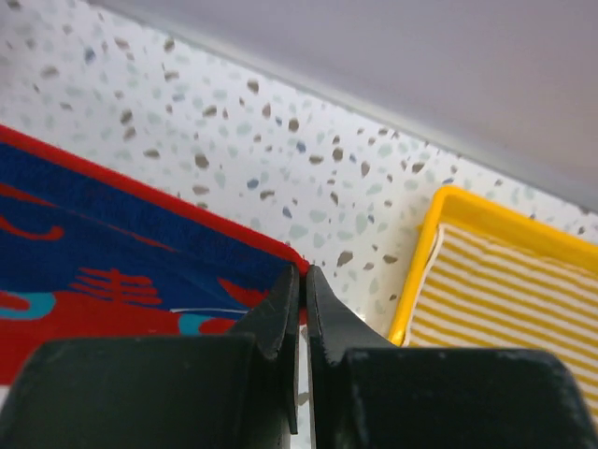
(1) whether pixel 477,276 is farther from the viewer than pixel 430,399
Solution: Yep
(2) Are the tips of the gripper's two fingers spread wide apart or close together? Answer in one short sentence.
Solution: The finger tips are close together.
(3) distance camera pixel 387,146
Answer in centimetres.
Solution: Approximately 50.3 cm
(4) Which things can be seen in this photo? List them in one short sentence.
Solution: A black gripper, a blue and red patterned cloth, a yellow tray and a white speckled surface are in view.
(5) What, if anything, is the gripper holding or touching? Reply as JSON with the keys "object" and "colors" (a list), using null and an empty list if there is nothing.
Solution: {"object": "cloth", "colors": ["blue", "red", "teal"]}
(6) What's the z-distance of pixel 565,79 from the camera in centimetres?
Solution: Approximately 38.5 cm
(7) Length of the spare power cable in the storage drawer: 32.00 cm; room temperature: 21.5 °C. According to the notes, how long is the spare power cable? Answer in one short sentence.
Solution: The spare power cable is 32.00 cm long.
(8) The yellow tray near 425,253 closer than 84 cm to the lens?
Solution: Yep
